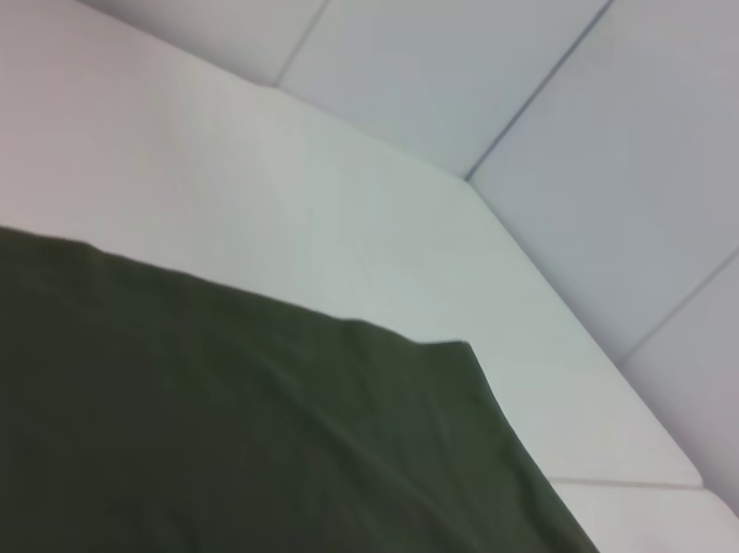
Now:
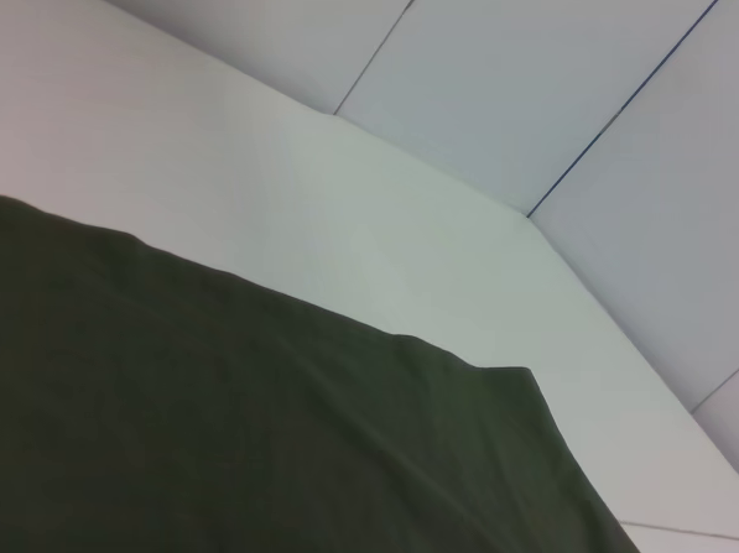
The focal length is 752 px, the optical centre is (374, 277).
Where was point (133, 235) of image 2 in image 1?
[86, 243]
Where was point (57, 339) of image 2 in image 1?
[25, 358]
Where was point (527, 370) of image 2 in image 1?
[466, 343]
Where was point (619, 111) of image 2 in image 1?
[551, 77]
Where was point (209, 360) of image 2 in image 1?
[170, 363]
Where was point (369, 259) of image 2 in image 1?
[315, 241]
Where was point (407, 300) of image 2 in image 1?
[353, 280]
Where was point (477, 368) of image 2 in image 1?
[419, 344]
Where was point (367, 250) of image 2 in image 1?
[312, 232]
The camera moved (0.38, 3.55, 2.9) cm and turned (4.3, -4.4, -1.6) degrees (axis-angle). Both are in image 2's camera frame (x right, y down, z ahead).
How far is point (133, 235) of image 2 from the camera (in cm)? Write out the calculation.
Same point in image 1: (86, 243)
Lens distortion: small
Without the rotation = (86, 243) rotated by (-4.3, 4.4, 1.6) degrees = (151, 293)
Shift in y = 293 − 235 = 58 px
Pixels from centre = 293 − 277 = 16 px
Depth = (focal length × move down − pixels from centre × move ahead) ÷ shift = (752 × 3.55 − 16 × 2.9) ÷ 58 = (2669.6 − 46.4) ÷ 58 = 2623.2 ÷ 58 = 45.2 cm
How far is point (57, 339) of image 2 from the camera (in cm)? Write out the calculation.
Same point in image 1: (25, 358)
Lens distortion: small
Without the rotation = (25, 358) rotated by (-4.3, 4.4, 1.6) degrees = (87, 403)
Shift in y = 403 − 339 = 64 px
Pixels from centre = 403 − 277 = 126 px
Depth = (focal length × move down − pixels from centre × move ahead) ÷ shift = (752 × 3.55 − 126 × 2.9) ÷ 64 = (2669.6 − 365.4) ÷ 64 = 2304.2 ÷ 64 = 36.0 cm
